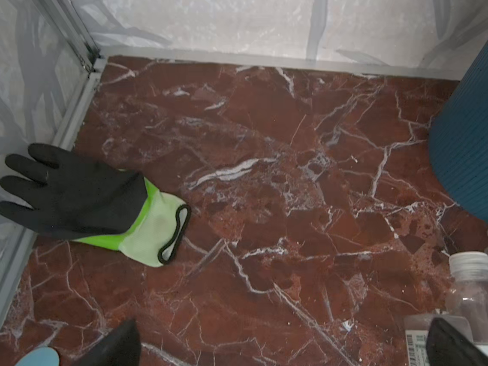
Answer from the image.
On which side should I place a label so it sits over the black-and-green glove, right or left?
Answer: left
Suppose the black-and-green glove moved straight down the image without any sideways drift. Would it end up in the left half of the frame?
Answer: yes
